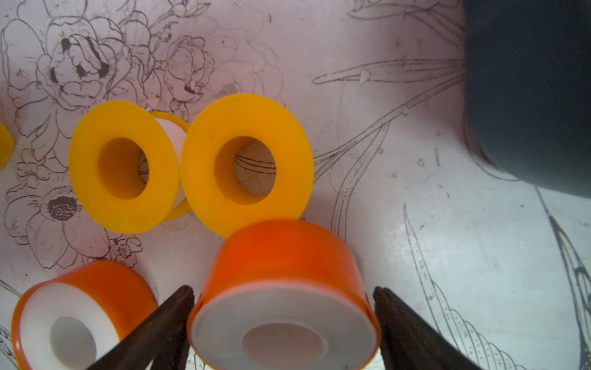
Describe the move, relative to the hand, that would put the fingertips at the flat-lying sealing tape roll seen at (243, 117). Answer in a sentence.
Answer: You'd move 1.8 cm left, 7.1 cm up and 2.7 cm forward.
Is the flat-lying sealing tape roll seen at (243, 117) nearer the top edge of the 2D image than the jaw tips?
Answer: Yes.
